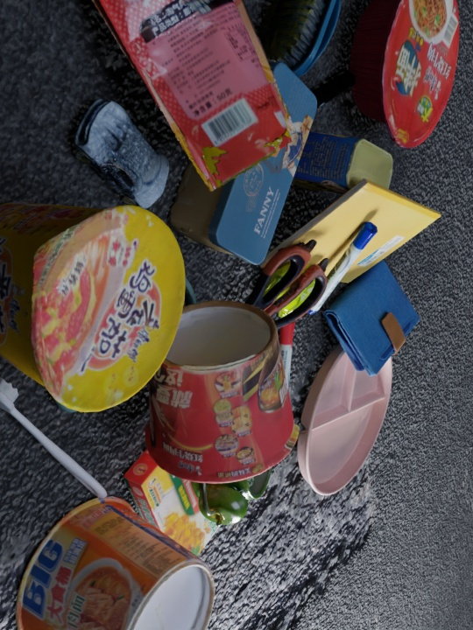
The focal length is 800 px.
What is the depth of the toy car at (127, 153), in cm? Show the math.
Endpoints: (86, 111), (160, 197)
Actual size ≈ 8.8 cm
Size in pixels = √((160 - 86)² + (197 - 111)²) = 113 px
Distance = focal length × actual size / size in pixels = 800 × 8.8 / 113 = 62.3 cm
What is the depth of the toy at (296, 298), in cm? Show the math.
Endpoints: (285, 264), (285, 316)
Actual size ≈ 5.6 cm
Size in pixels = 316 - 264 = 52 px
Distance = focal length × actual size / size in pixels = 800 × 5.6 / 52 = 86.2 cm
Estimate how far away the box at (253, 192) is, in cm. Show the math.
Endpoints: (281, 63), (213, 249)
Actual size ≈ 17.9 cm
Size in pixels = √((281 - 213)² + (249 - 63)²) = 198 px
Distance = focal length × actual size / size in pixels = 800 × 17.9 / 198 = 72.3 cm
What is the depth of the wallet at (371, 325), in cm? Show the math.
Endpoints: (349, 283), (395, 353)
Actual size ≈ 10.6 cm
Size in pixels = √((395 - 349)² + (353 - 283)²) = 84 px
Distance = focal length × actual size / size in pixels = 800 × 10.6 / 84 = 101.0 cm
